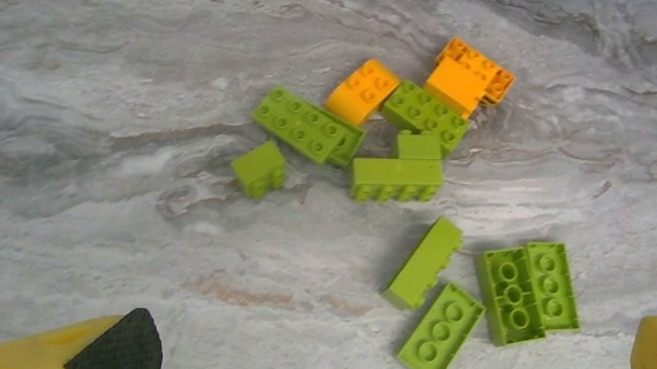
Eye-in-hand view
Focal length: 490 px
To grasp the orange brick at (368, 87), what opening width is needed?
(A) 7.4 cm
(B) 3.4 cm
B
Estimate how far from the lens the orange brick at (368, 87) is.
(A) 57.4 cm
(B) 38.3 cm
B
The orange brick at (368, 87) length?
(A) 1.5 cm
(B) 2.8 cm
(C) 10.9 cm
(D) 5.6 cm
D
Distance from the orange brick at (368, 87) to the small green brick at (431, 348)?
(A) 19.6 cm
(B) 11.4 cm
A
